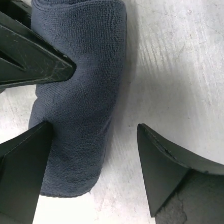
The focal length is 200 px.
Operator: How far apart sideways are the gripper tips and the navy towel located at <86, 97>, and in what direction (centimeters)?
Robot: 0.4 cm to the left
Operator: Is the gripper going to be short of the navy towel located at <86, 97> even after moving 2 cm in the direction it points?
Robot: no
